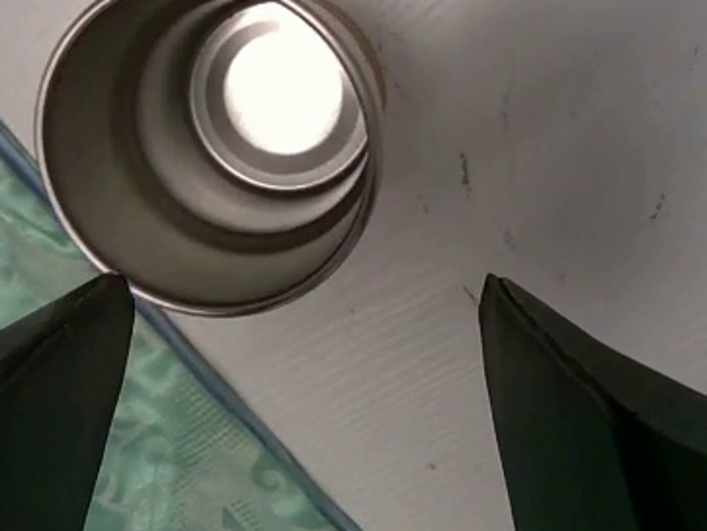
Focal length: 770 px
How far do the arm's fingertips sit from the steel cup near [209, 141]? approx 116 millimetres
